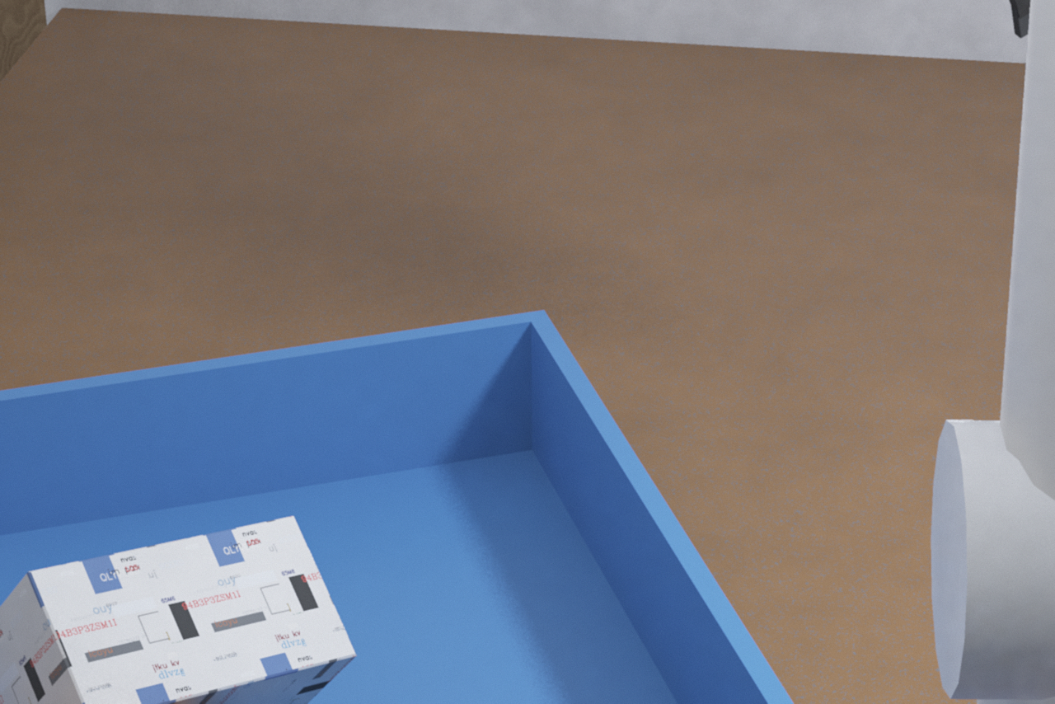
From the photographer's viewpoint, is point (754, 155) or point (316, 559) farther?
point (754, 155)

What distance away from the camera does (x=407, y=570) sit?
4.145 feet

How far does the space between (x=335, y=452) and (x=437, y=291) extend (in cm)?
20.6

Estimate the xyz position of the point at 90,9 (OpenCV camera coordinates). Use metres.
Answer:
(-0.296, -0.232, 1.865)

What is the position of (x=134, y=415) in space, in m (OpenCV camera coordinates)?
(-0.183, 0.029, 1.282)

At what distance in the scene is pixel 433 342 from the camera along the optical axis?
4.297 ft

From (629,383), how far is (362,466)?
0.533 ft

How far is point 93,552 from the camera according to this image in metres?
1.278

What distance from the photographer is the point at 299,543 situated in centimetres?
111.0

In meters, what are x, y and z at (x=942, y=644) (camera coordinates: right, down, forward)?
(0.147, 0.104, 0.975)

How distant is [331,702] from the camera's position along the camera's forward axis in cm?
117.6

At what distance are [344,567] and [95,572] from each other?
22.8 cm

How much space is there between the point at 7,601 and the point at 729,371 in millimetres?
488

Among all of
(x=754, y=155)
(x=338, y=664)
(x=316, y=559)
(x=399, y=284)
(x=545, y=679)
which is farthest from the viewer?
(x=754, y=155)

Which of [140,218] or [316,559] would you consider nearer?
[316,559]

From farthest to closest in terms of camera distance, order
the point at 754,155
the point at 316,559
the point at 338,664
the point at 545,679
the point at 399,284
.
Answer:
the point at 754,155
the point at 399,284
the point at 316,559
the point at 545,679
the point at 338,664

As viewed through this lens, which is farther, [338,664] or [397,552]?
[397,552]

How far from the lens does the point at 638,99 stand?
5.670 feet

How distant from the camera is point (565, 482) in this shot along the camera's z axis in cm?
130.2

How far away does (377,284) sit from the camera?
1.514m

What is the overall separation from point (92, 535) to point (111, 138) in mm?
452

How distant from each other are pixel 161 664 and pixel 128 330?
0.449m

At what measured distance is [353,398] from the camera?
1.311 m
